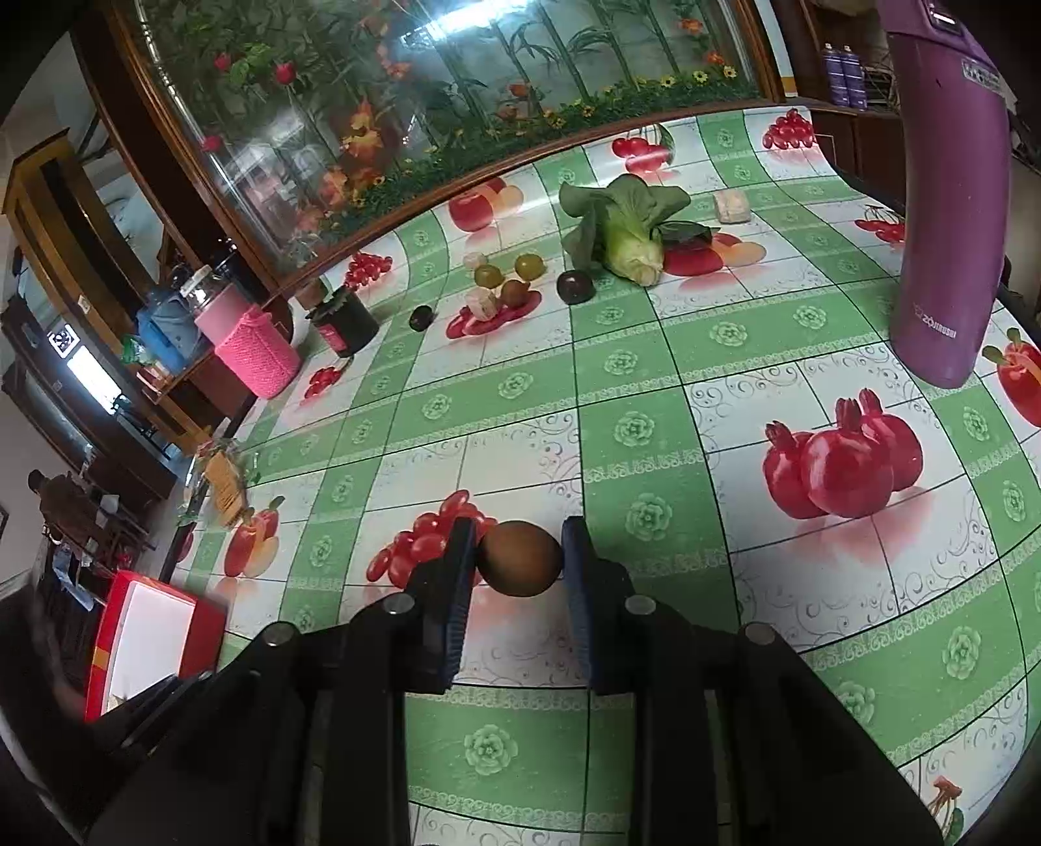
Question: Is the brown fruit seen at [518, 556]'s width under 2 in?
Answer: Yes

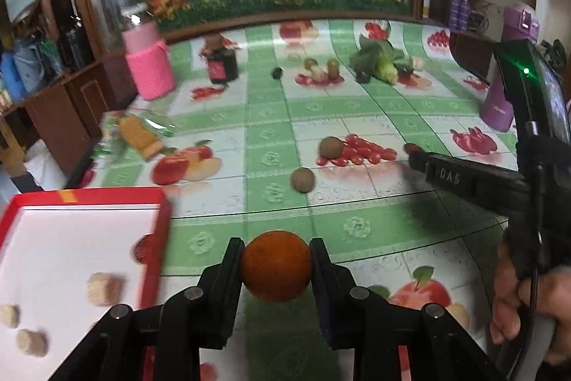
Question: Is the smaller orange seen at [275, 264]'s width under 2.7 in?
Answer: Yes

